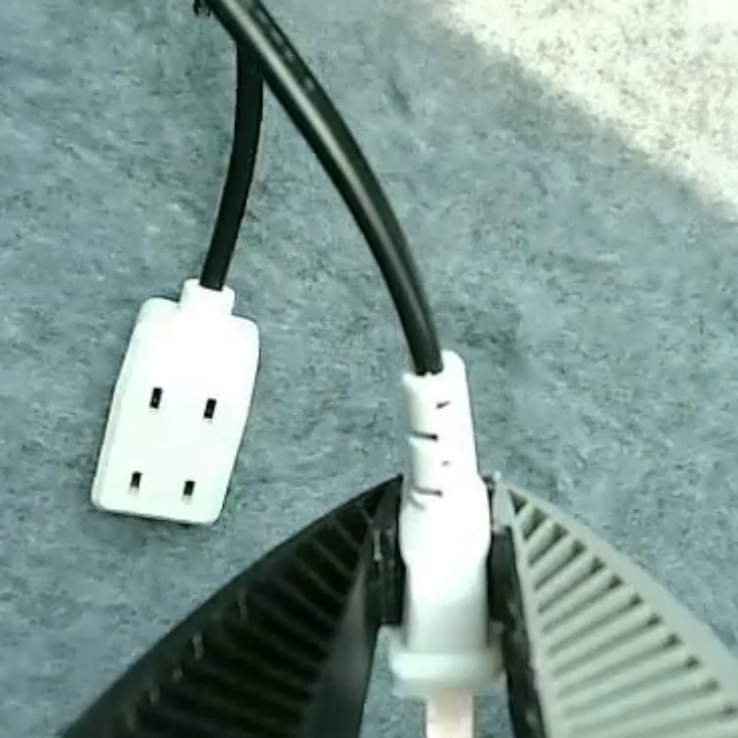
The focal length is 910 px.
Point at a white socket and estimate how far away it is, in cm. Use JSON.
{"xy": [178, 405], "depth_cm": 20.7}
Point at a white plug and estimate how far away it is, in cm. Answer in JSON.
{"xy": [441, 573], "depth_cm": 11.7}
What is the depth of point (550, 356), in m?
0.245
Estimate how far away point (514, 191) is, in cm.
23.1
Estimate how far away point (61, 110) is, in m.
0.207
